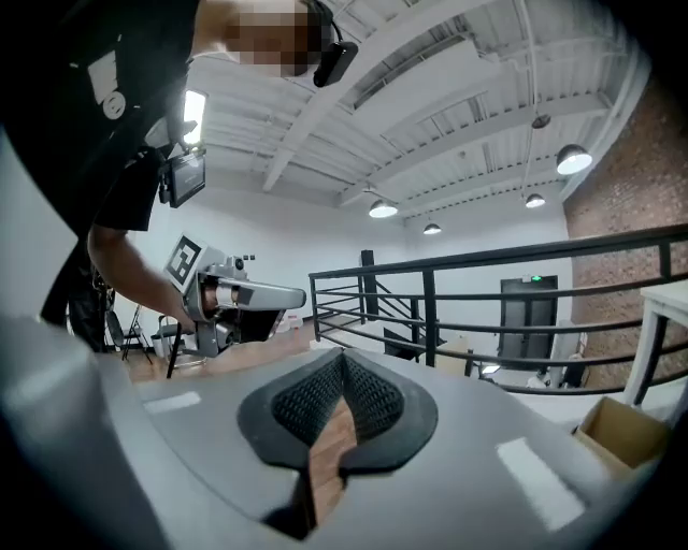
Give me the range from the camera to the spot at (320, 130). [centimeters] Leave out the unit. 192.8
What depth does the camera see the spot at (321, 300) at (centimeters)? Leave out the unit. 354.3
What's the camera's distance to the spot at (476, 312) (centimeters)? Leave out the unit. 443.6
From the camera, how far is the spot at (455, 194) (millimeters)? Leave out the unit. 3505
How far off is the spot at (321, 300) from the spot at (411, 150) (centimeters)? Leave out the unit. 346.2
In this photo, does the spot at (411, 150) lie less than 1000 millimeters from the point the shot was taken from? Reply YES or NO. NO
